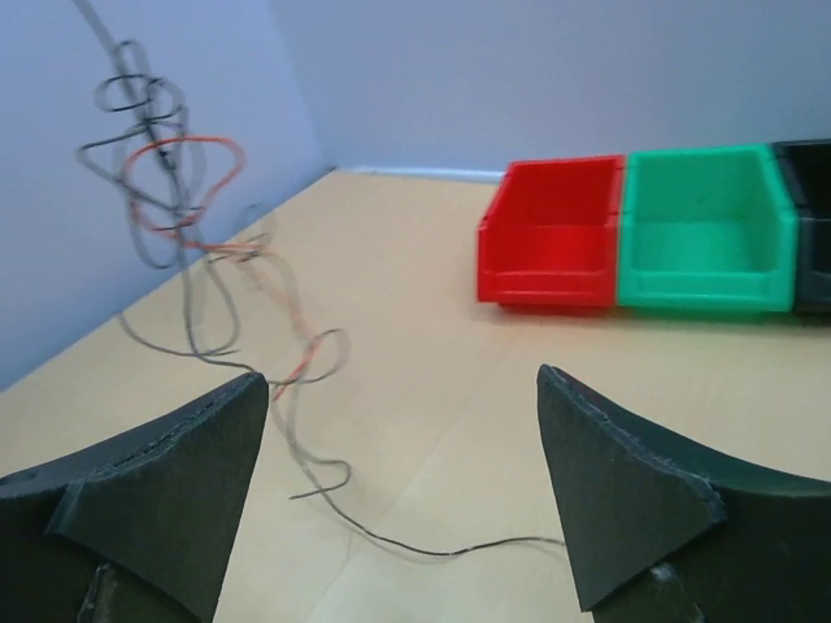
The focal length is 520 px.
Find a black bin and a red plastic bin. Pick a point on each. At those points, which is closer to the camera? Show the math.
Black bin: at (803, 161), depth: about 45.5 cm
Red plastic bin: at (549, 221), depth: about 57.6 cm
Comparison: 45.5 < 57.6
Closer: black bin
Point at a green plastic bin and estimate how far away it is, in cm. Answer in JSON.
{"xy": [708, 219], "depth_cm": 51.5}
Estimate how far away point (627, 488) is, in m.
0.09
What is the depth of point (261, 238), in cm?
75.2
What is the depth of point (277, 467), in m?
0.40
